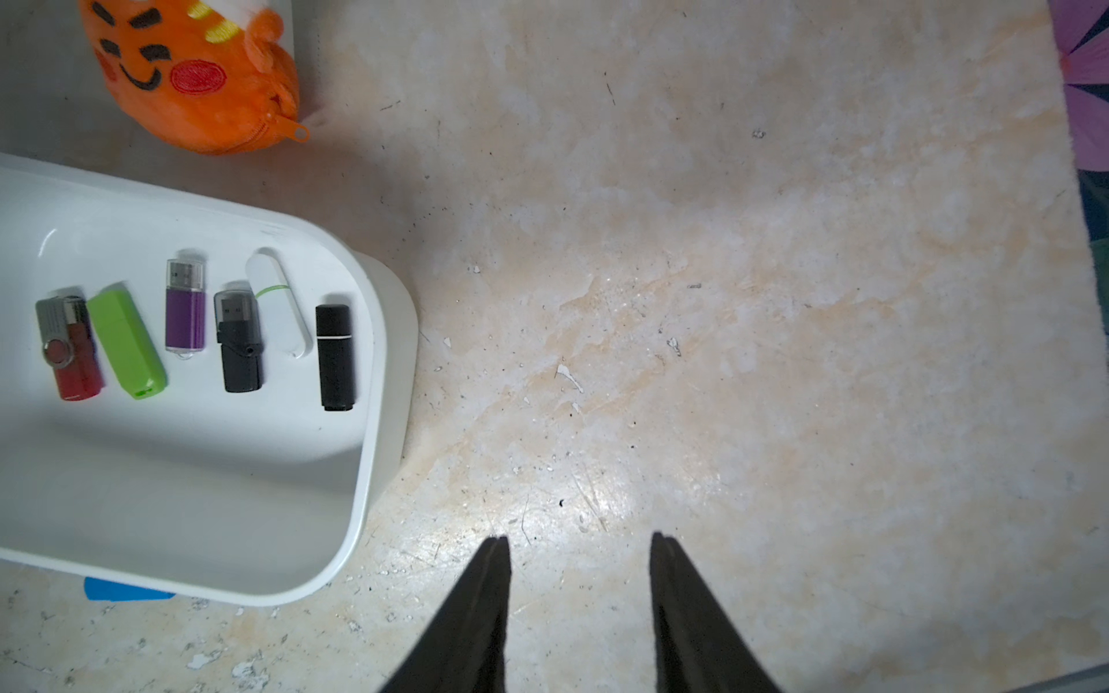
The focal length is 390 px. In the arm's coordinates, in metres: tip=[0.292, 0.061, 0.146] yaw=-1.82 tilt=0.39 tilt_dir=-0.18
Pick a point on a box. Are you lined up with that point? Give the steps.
Box: pixel (385, 336)
Spot straight below the gripper: (570, 414)
Error right in the image ≈ -0.078 m
Error up in the image ≈ 0.047 m
Image right, in the arm's axes = (cos(yaw), sin(yaw)) = (cos(-1.82), sin(-1.82)) = (-0.247, -0.969)
Image up, in the arm's axes = (-sin(yaw), cos(yaw)) = (0.969, -0.247)
Move = error right × image right + error up × image up = -0.078 × (-0.247, -0.969) + 0.047 × (0.969, -0.247) = (0.065, 0.064) m
Target = tip + move = (0.292, 0.061) + (0.065, 0.064) = (0.357, 0.125) m
Distance to move = √(0.065² + 0.064²) = 0.091 m
Lined up (within 0.02 m)? 0.091 ≥ 0.02, so no
